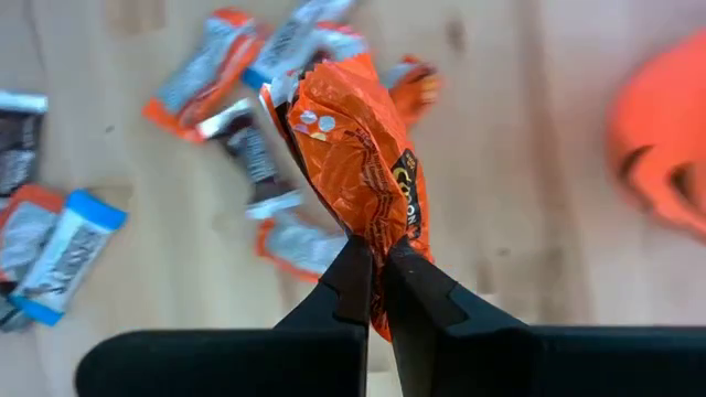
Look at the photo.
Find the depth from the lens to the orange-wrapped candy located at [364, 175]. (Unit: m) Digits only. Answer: 0.100
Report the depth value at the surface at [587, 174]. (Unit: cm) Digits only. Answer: 20.6
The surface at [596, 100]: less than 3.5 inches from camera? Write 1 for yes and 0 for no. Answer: 0
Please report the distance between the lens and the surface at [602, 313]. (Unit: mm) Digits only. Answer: 212
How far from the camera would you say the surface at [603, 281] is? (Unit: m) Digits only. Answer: 0.211
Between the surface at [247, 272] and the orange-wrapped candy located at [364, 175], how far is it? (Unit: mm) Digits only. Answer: 157
